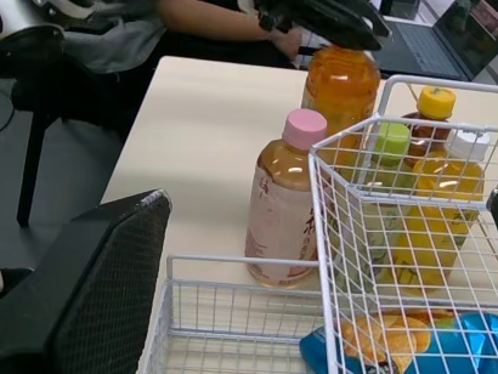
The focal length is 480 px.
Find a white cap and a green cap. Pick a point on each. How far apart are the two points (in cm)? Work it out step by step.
White cap: at (469, 146), depth ~ 34.0 cm
Green cap: at (394, 140), depth ~ 32.6 cm
Difference across the image ~ 5.7 cm
Depth difference = 34.0 - 32.6 = 1.4 cm
Total distance = sqrt(difference across the image**2 + depth difference**2) = sqrt(5.7**2 + 1.4**2) = 5.9 cm
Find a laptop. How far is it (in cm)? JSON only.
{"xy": [487, 15], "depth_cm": 106.9}
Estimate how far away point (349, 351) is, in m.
0.271
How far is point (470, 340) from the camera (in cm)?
25.8
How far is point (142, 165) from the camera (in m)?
0.489
